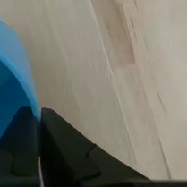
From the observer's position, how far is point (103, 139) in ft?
0.729

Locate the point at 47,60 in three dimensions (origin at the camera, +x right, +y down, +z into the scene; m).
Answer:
(-0.033, -0.024, 0.211)

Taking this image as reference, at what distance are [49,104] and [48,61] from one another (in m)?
0.032

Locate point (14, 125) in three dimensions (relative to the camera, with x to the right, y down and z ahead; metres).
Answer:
(-0.024, 0.010, 0.086)

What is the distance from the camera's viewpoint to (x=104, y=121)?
0.221 m

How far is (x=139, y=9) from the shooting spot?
1.192ft

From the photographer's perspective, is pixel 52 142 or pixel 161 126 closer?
pixel 52 142

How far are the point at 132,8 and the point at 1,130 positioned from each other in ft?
0.849

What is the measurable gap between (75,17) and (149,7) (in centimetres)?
17.9

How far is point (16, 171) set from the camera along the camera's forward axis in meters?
0.061

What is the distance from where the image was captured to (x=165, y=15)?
1.207 ft

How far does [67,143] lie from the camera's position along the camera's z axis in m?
0.079

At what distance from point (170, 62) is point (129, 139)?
17.7cm

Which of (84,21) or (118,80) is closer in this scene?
(84,21)

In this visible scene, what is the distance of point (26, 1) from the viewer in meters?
0.204

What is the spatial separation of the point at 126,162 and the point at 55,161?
0.152m

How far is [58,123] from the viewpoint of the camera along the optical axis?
93 millimetres

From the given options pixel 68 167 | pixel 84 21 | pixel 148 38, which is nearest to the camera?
pixel 68 167

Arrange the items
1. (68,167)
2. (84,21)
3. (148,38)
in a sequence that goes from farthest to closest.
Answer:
(148,38)
(84,21)
(68,167)

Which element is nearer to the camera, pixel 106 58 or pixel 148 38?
pixel 106 58

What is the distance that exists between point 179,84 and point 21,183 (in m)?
0.360

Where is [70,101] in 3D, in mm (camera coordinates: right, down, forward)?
(-18, 6, 216)

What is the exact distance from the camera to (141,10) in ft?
1.193
